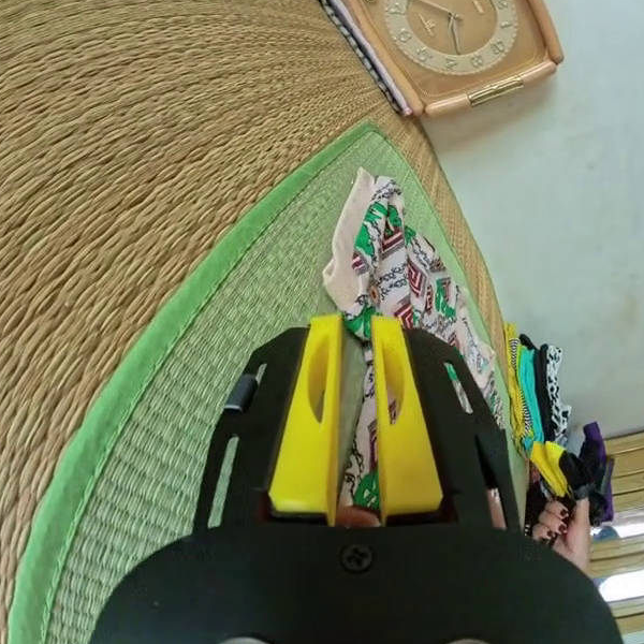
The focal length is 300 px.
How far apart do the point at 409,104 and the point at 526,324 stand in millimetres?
844

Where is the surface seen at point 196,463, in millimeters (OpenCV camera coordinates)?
(-50, 55, 106)

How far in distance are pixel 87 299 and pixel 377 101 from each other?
1.663ft

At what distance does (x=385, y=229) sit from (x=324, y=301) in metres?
0.108

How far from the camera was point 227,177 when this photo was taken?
0.516 ft

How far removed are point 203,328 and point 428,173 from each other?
0.573 meters

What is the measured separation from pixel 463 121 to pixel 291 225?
62.9 cm

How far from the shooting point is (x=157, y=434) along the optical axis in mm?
99

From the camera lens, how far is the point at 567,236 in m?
0.636

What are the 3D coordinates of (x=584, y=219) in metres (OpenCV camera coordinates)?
(0.686, -0.283, 0.578)

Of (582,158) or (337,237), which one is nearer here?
(337,237)

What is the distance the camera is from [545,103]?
435 millimetres

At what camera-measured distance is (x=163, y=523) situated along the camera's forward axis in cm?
8.7

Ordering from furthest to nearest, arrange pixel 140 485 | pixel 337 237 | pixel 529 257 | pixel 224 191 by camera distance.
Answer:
pixel 529 257 → pixel 337 237 → pixel 224 191 → pixel 140 485

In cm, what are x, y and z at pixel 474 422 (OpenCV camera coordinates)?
(4.2, 2.8, 7.4)

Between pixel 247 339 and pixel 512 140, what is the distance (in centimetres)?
74.3

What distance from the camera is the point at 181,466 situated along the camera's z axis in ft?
0.333

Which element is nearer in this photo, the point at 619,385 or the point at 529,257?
the point at 529,257

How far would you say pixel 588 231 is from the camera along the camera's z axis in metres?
0.594

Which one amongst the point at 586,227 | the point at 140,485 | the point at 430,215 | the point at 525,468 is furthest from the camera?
the point at 525,468

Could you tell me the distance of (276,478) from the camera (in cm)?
6.6

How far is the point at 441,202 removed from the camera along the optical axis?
0.557m

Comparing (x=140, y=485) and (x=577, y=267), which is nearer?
(x=140, y=485)
